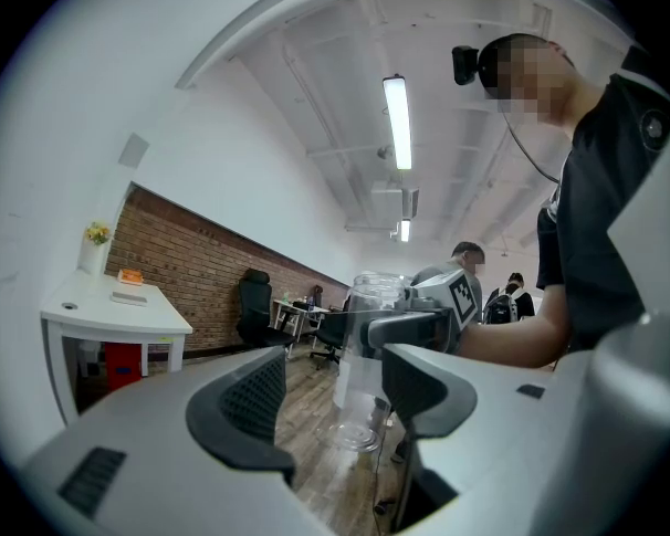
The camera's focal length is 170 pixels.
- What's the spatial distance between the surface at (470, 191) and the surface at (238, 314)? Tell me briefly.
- Approximately 13.9 ft.
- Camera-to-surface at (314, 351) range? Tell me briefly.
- Looks like 8.2 ft.
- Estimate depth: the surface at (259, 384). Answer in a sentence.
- I'd say 0.2 ft.
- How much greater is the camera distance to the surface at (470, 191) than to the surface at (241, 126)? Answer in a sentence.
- The gap is 4.0 ft.
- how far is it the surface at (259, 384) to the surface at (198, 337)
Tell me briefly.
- Estimated: 6.5 ft.
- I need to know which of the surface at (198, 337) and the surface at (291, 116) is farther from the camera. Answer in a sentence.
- The surface at (291, 116) is further away.
